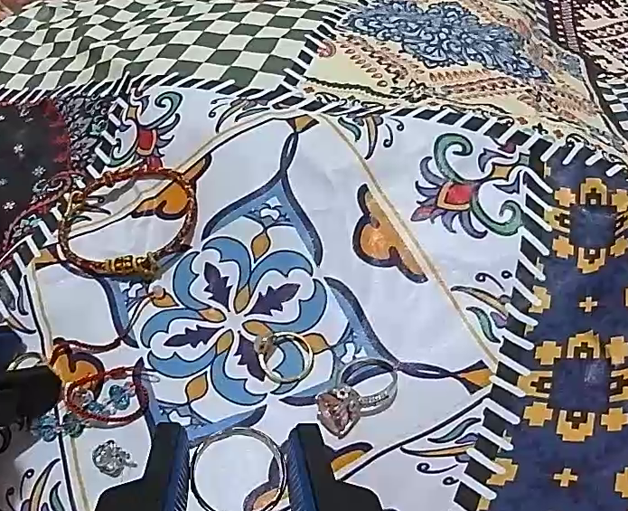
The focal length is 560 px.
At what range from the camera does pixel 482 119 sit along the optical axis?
22.7cm

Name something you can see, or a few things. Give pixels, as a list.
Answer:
- plain silver hoop ring (235,477)
- pink-stone ring (351,400)

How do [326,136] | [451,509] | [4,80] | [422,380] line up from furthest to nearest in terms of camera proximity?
[4,80] → [326,136] → [422,380] → [451,509]

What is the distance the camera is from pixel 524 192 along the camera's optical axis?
213 mm

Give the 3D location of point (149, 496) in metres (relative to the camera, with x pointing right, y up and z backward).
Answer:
(-0.028, -0.042, -0.088)

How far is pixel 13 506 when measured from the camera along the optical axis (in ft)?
0.51

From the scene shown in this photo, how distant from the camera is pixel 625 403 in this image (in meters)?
0.15

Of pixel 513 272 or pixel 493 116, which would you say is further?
pixel 493 116

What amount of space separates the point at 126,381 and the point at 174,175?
91 mm

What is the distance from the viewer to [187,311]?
209mm

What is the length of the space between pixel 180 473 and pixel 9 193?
0.22 metres

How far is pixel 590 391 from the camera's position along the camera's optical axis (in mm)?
156

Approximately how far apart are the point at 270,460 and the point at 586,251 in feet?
0.46

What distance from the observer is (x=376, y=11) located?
32.4cm

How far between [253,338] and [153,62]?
16.3 cm

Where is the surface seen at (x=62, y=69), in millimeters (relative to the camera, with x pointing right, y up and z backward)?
(-150, 119, -308)

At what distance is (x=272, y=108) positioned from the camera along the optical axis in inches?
9.64

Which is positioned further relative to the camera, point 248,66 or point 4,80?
point 4,80
